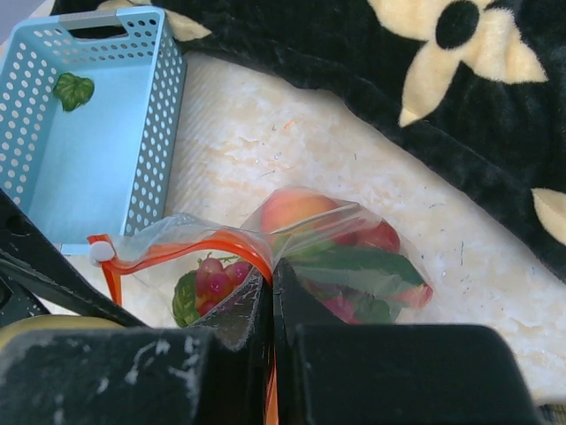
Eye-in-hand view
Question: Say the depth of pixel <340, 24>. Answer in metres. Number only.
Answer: 0.303

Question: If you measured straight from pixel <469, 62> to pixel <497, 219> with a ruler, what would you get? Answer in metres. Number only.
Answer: 0.138

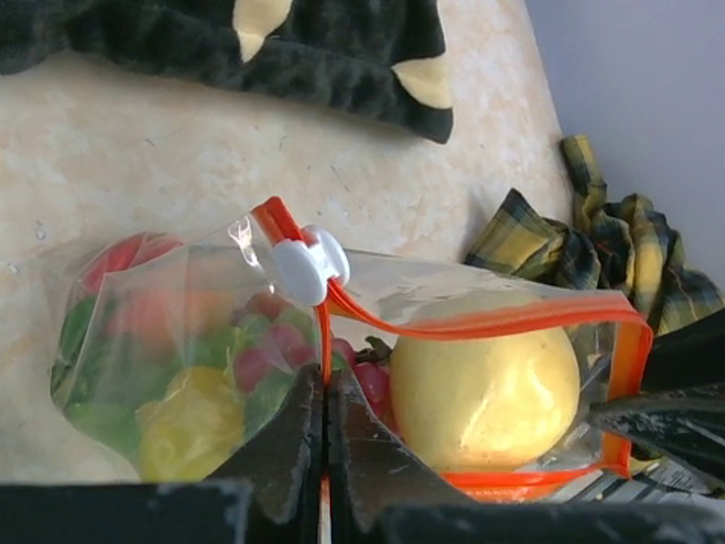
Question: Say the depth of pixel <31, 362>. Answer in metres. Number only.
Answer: 0.293

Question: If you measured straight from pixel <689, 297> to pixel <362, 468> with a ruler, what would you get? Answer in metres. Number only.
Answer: 0.599

